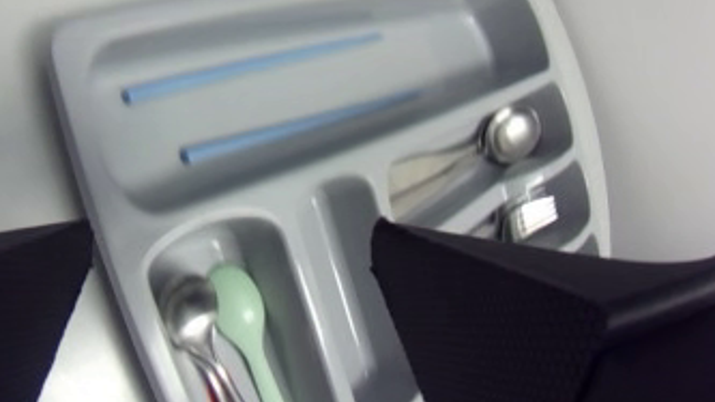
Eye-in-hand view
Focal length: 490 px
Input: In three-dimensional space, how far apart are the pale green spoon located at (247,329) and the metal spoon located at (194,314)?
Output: Going straight from the pale green spoon located at (247,329) to the metal spoon located at (194,314) covers 3.0 cm.
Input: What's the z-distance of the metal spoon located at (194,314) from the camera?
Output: From the look of it, the metal spoon located at (194,314) is 19.4 cm from the camera.
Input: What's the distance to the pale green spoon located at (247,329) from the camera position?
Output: From the viewpoint of this photo, the pale green spoon located at (247,329) is 21.5 cm away.
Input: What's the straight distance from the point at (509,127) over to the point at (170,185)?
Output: Straight-line distance, the point at (509,127) to the point at (170,185): 26.2 cm.
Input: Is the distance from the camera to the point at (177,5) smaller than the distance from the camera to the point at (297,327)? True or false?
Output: true
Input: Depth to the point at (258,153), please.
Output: The camera's distance to the point at (258,153) comes out to 23.4 cm.
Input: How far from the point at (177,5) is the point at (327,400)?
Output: The estimated distance from the point at (177,5) to the point at (327,400) is 18.2 cm.
